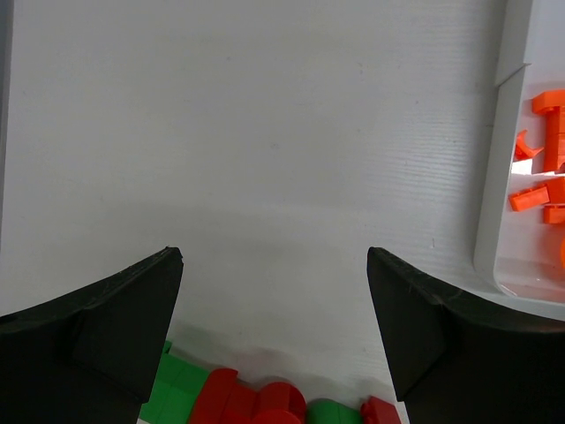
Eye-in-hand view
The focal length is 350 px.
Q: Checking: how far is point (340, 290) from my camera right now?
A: 0.254 metres.
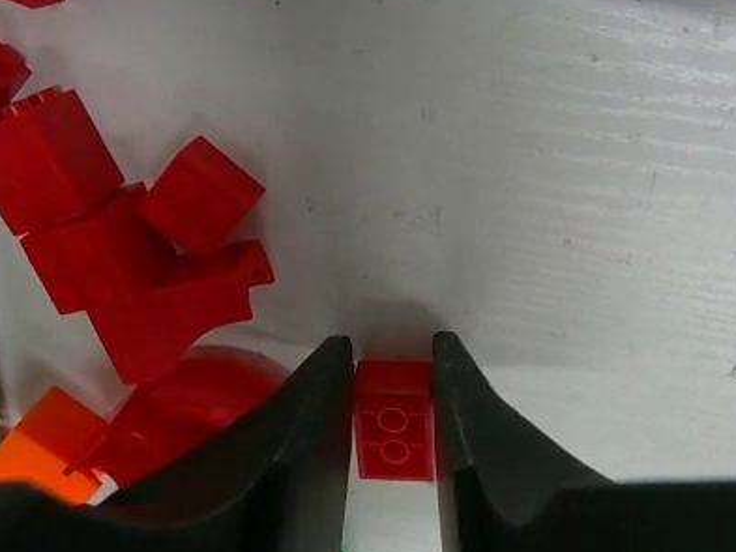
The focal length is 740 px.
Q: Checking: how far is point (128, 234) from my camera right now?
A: 0.137 metres.
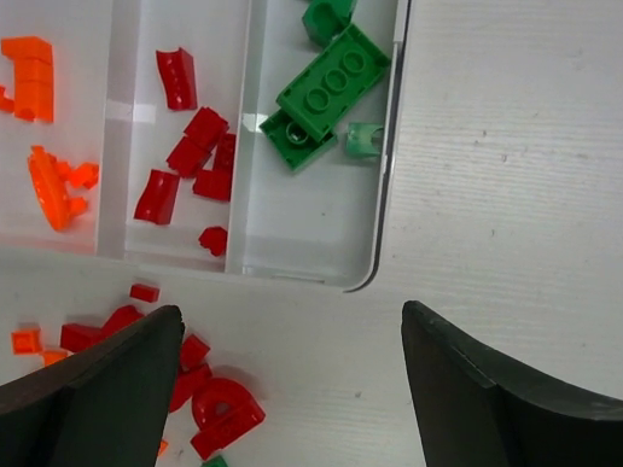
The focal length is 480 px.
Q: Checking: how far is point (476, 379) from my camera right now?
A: 0.084 metres.
